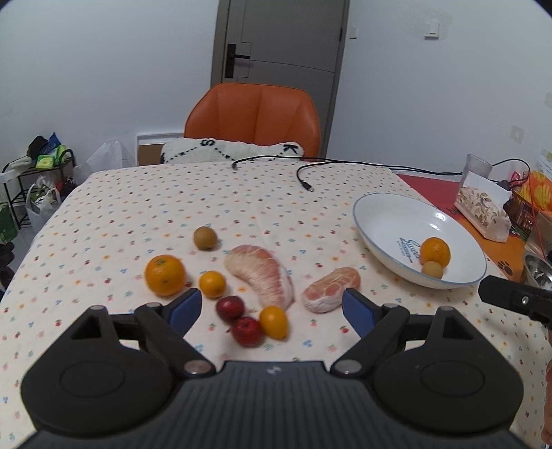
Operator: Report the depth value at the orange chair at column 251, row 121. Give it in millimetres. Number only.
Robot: 878
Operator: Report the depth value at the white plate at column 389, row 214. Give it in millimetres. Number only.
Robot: 371
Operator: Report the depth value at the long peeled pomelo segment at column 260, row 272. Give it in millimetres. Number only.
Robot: 243
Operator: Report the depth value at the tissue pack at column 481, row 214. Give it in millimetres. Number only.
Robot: 406
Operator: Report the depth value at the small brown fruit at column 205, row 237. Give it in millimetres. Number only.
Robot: 277
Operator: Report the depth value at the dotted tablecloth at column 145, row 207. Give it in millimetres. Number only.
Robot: 348
